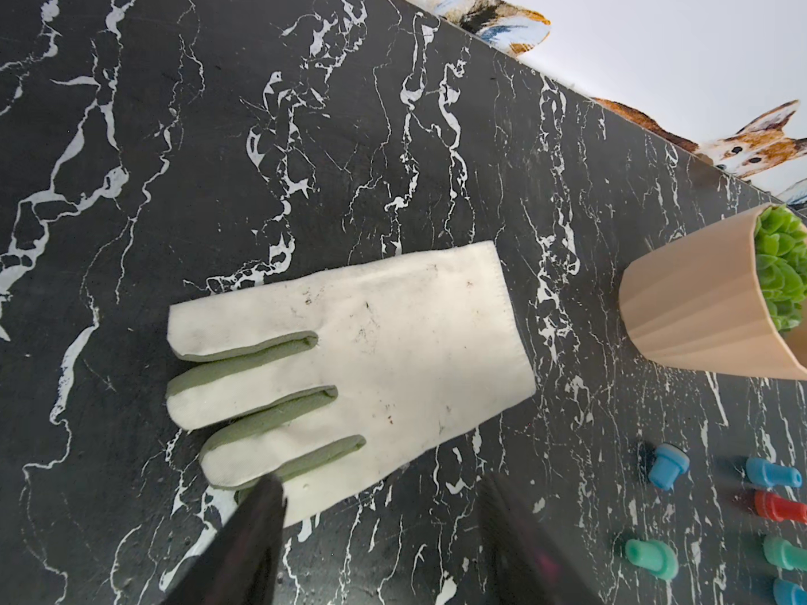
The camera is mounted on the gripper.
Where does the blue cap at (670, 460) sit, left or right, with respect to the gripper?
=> Right.
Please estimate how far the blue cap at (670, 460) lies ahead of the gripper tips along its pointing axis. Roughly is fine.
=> 184 millimeters.
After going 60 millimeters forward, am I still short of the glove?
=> Yes.
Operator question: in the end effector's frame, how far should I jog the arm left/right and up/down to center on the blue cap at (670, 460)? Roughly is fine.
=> 265 millimeters right, 216 millimeters down.
